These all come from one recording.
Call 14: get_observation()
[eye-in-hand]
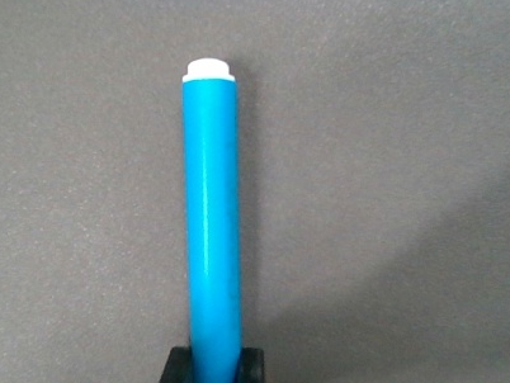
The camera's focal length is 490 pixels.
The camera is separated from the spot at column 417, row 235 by 6.1 inches.
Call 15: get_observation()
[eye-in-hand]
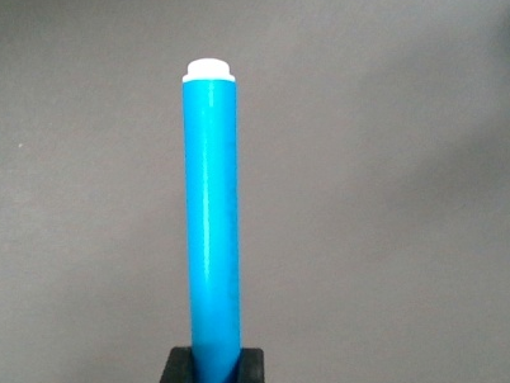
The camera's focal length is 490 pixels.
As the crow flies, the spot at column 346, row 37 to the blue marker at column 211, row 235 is 9.6 inches.
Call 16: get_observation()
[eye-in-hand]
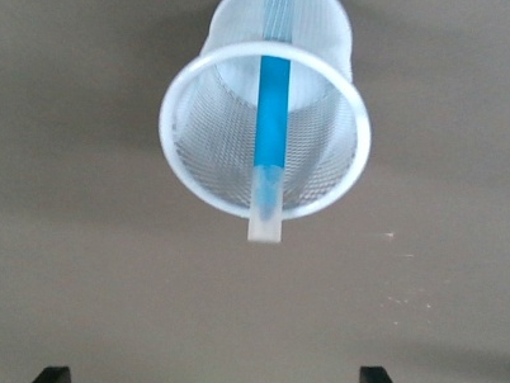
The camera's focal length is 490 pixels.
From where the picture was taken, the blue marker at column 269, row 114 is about 9.0 inches away.
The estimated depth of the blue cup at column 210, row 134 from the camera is 9.9 inches.
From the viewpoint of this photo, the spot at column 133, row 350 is 19.6 inches away.
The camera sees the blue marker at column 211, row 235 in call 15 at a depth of 5.6 inches.
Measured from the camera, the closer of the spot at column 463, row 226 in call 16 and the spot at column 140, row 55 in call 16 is the spot at column 140, row 55 in call 16.
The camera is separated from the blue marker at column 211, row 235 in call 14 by 5.6 inches.
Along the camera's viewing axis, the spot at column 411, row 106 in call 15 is 13.8 inches out.
